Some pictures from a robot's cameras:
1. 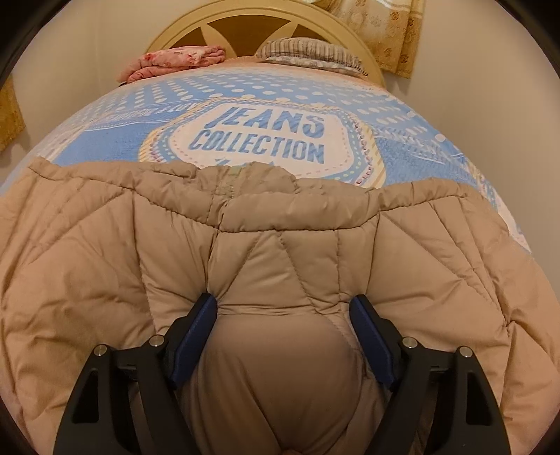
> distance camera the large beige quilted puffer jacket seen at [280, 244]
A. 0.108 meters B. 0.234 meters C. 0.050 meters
A. 0.108 meters
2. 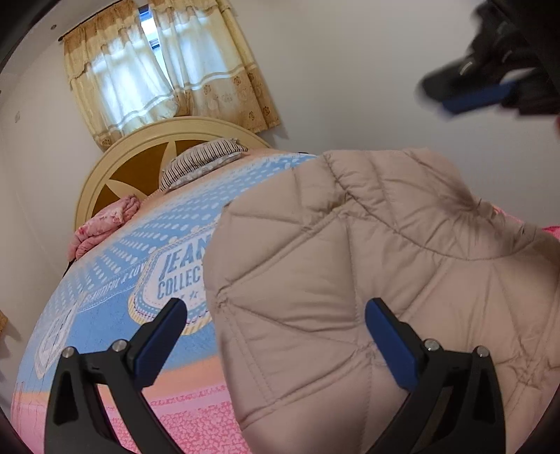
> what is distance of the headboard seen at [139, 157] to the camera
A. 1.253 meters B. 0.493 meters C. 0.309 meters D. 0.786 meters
A. 1.253 meters
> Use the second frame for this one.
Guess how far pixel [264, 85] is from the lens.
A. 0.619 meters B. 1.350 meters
B. 1.350 meters
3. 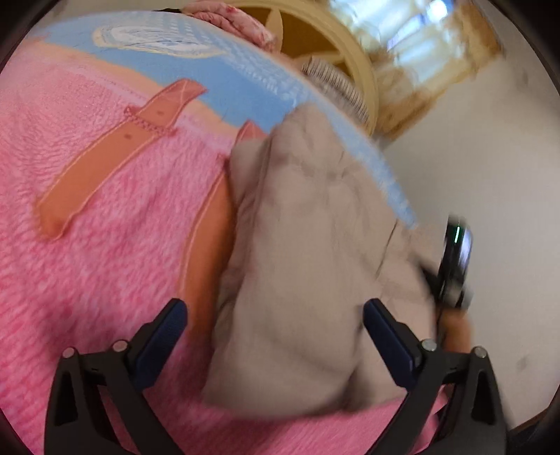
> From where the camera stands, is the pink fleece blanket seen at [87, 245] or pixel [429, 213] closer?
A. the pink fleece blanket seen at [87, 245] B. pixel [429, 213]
A. the pink fleece blanket seen at [87, 245]
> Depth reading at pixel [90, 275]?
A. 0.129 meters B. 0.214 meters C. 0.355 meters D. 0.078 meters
D. 0.078 meters
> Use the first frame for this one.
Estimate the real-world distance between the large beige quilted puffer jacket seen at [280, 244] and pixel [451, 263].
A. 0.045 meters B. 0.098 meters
B. 0.098 meters
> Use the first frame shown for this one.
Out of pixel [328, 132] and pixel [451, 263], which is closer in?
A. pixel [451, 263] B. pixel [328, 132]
A. pixel [451, 263]
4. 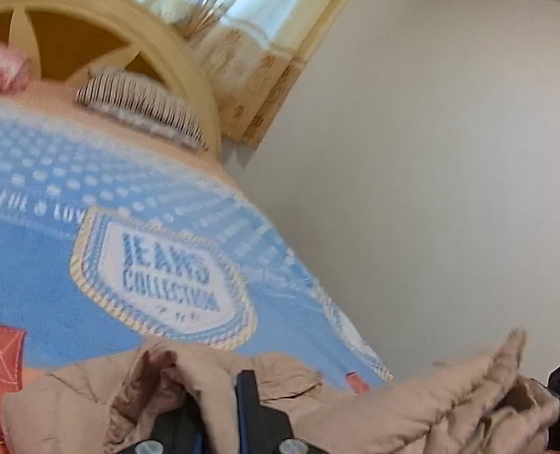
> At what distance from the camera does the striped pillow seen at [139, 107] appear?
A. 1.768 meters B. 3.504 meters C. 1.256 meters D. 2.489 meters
C. 1.256 meters
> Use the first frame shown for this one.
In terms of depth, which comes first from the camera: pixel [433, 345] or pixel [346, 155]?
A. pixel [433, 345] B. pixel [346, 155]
A. pixel [433, 345]
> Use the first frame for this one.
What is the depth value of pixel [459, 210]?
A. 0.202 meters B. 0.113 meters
B. 0.113 meters
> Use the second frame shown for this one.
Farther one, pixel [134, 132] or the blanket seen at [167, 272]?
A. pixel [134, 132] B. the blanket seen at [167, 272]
A. pixel [134, 132]
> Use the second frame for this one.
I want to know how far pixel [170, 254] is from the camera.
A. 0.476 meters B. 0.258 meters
A. 0.476 meters
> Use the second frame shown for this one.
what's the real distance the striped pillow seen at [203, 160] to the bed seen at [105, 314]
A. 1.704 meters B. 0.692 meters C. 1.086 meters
C. 1.086 meters
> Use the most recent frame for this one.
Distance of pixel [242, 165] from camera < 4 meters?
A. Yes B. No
A. Yes
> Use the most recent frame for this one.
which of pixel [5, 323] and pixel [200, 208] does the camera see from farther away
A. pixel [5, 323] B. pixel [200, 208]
B. pixel [200, 208]
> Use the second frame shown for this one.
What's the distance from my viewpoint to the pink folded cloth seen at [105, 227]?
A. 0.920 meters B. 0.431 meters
A. 0.920 meters
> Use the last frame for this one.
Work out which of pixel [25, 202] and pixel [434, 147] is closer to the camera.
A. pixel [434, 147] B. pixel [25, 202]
B. pixel [25, 202]
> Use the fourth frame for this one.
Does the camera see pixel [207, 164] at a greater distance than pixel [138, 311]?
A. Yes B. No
A. Yes
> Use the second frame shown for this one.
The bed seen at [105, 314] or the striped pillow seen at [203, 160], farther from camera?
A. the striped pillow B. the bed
A. the striped pillow
